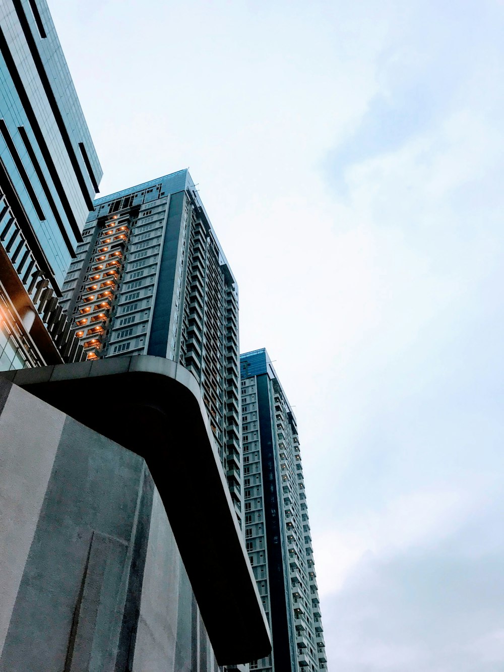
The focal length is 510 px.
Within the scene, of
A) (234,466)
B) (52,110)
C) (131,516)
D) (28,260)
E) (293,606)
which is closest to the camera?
(131,516)

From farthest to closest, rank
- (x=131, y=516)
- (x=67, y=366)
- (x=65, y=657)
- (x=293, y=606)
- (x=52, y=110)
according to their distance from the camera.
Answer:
(x=293, y=606)
(x=52, y=110)
(x=67, y=366)
(x=131, y=516)
(x=65, y=657)

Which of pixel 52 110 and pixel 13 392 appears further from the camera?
pixel 52 110

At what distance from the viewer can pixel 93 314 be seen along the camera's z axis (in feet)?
212

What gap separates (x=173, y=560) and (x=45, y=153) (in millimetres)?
40923

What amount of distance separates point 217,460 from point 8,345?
12.5 meters

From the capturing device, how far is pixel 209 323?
71188 mm

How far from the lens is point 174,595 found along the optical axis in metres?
13.7

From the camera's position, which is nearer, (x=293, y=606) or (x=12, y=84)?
(x=12, y=84)

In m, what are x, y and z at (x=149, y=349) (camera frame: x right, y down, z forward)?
(-11.10, 1.43, 55.88)

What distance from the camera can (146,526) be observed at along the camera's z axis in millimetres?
12266

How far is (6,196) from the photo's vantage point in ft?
121

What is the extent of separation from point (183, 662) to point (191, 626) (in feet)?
4.66

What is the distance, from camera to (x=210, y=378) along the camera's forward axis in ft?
218

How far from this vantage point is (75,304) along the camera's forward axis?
222 feet

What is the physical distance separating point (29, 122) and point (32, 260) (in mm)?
13301

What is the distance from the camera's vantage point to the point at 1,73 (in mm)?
38500

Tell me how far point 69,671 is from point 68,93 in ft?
179

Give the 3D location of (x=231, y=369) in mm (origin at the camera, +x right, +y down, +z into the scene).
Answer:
(-3020, 4922, 76000)

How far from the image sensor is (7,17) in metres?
39.4

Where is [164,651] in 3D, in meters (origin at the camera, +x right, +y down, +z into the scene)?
(-2.12, 7.60, 12.40)

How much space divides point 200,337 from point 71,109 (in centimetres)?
2895

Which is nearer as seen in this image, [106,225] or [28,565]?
[28,565]
